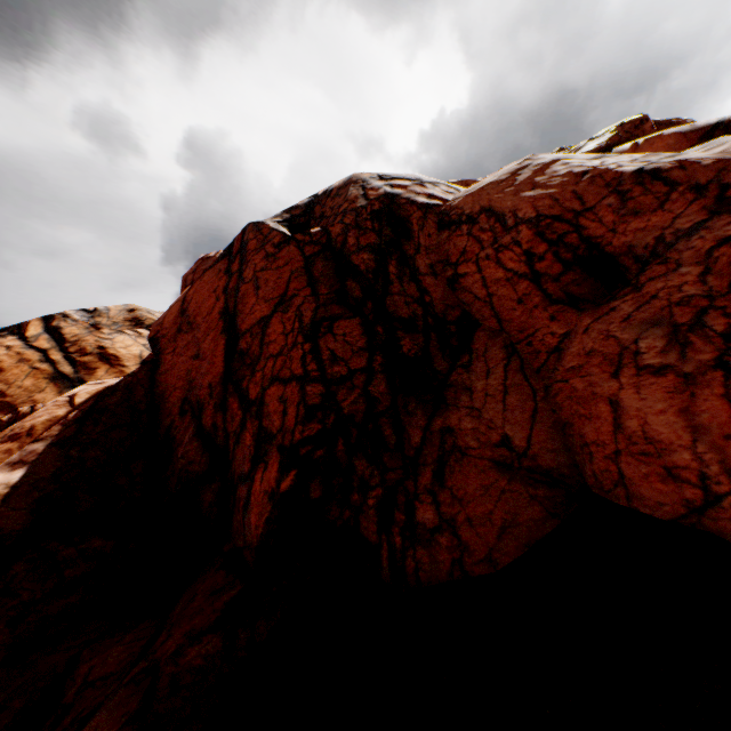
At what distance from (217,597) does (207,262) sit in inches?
555

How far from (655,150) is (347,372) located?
16.0 metres

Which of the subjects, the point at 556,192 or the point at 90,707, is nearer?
the point at 90,707

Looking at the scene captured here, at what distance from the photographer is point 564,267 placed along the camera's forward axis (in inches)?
339

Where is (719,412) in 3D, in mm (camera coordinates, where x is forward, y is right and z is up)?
(5402, 5225, -701)

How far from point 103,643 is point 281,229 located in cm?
1152

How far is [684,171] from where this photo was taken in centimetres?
733

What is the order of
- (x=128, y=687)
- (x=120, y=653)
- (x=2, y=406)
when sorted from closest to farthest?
1. (x=128, y=687)
2. (x=120, y=653)
3. (x=2, y=406)

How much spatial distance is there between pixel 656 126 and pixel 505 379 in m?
37.8

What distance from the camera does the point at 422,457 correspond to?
8.02 m

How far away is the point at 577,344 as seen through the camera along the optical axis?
7.75 m

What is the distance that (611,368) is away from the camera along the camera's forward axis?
686 cm

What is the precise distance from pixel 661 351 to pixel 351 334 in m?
6.30

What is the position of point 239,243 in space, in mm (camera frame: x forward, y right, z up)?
(13031, -4500, 4337)

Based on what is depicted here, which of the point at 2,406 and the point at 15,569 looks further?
the point at 2,406

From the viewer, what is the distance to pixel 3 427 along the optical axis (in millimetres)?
15305

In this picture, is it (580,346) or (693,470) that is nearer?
(693,470)

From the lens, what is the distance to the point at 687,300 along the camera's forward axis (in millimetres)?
6379

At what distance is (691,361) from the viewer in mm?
5945

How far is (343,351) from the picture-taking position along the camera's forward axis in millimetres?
9000

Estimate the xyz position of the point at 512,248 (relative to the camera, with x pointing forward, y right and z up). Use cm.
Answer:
(899, 361, 288)

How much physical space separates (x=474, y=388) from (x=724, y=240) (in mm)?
5127

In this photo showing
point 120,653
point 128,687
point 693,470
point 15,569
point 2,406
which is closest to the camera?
point 693,470
